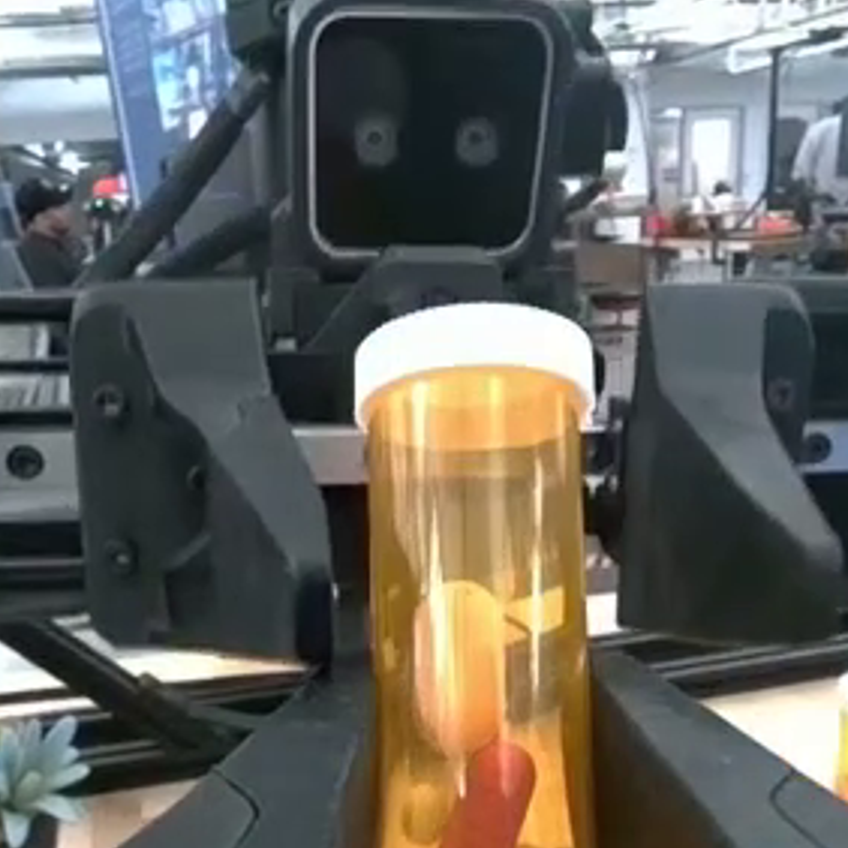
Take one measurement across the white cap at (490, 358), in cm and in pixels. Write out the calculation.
True span ≈ 2.5 cm
Opposite edges: (356, 368), (590, 352)
Span in the image = √((590 - 356)² + (368 - 352)²) = 235 px
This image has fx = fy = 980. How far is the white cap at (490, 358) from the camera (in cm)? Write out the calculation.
Distance = focal length × true span / span in the image = 980 × 2.5 / 235 = 10.4 cm
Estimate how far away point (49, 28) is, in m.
3.980
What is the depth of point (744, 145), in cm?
457.1
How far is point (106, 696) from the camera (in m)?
0.557
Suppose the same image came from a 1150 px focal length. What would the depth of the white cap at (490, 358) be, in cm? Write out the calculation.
Distance = focal length × true span / span in the image = 1150 × 2.5 / 235 = 12.2 cm
